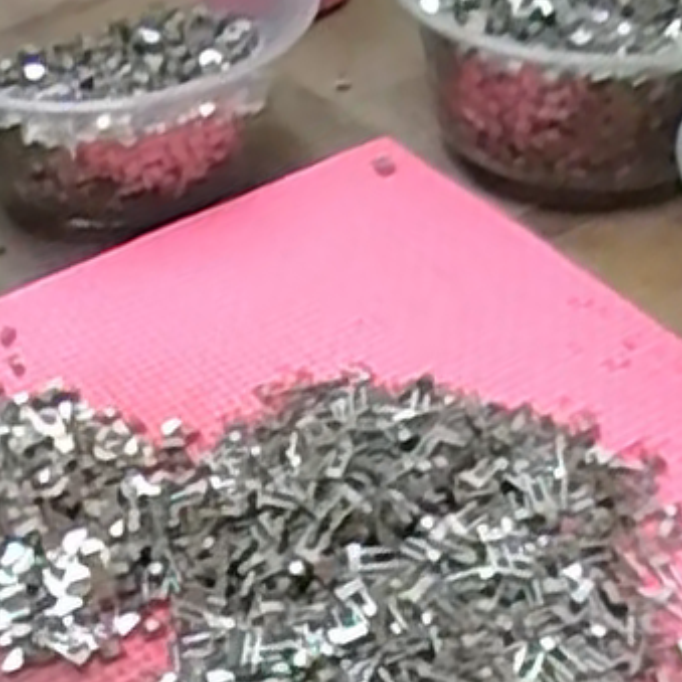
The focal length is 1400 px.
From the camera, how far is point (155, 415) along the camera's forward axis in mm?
376

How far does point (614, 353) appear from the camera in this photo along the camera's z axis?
1.309 feet

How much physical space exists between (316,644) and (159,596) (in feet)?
0.162

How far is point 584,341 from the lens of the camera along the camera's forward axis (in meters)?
0.403

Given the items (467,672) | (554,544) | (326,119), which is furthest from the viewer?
(326,119)

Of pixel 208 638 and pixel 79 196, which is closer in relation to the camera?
pixel 208 638

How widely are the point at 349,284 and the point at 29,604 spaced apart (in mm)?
144

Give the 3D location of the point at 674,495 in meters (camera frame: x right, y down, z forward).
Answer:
(0.083, 0.039, 0.357)

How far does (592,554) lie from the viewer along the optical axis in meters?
0.327

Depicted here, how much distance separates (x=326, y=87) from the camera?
0.535 m

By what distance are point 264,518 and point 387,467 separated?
0.031 metres

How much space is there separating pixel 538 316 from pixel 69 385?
135mm

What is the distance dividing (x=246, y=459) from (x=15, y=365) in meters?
0.084

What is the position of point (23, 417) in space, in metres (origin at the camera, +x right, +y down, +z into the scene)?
(-0.084, 0.020, 0.367)

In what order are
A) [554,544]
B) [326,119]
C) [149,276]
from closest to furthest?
1. [554,544]
2. [149,276]
3. [326,119]

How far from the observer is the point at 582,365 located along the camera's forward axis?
0.396m

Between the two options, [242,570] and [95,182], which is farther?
[95,182]

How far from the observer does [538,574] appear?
1.023 feet

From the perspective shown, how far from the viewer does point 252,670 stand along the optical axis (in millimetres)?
298

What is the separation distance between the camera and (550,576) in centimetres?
31.3

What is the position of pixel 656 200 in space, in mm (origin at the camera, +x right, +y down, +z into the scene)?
(100, -44, 461)

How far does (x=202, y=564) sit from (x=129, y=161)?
0.512ft

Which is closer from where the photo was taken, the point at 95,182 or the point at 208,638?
the point at 208,638
